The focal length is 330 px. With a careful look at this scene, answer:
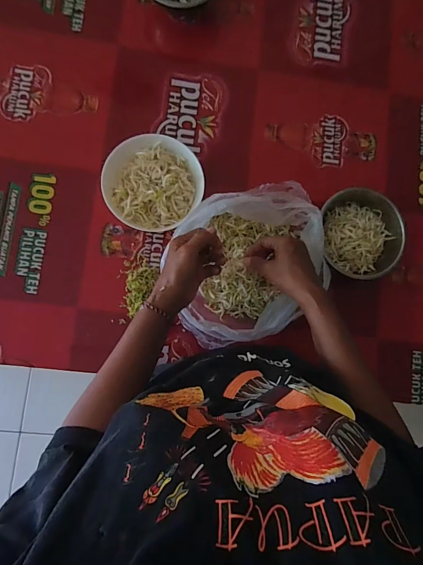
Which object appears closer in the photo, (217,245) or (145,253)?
(217,245)

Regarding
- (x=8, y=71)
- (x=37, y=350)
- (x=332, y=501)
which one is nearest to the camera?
(x=332, y=501)

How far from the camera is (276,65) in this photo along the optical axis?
588 millimetres

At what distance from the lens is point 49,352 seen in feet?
1.644

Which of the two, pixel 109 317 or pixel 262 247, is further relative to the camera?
pixel 109 317

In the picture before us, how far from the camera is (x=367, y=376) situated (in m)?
0.348

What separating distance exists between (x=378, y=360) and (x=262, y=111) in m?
0.462

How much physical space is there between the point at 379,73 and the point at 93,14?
505 mm

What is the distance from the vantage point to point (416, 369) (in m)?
0.525

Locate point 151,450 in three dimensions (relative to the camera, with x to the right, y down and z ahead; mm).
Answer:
(-42, 118, 231)

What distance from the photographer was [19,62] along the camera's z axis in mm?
555

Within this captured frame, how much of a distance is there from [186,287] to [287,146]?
33.0 cm

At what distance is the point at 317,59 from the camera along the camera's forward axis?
59.8 centimetres

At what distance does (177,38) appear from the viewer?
2.003 ft

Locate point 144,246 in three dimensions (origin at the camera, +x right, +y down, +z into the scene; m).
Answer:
(-0.104, -0.055, 0.526)

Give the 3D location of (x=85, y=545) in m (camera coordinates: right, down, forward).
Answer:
(-0.072, 0.151, 0.189)

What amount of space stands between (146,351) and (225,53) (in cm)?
54.2

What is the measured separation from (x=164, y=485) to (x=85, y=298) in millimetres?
360

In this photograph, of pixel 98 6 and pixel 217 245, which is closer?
pixel 217 245

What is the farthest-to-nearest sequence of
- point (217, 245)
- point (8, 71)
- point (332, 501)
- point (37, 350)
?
point (8, 71), point (37, 350), point (217, 245), point (332, 501)

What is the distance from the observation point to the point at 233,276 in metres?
0.496

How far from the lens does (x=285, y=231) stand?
0.536 m

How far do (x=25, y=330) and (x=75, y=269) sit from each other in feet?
0.375
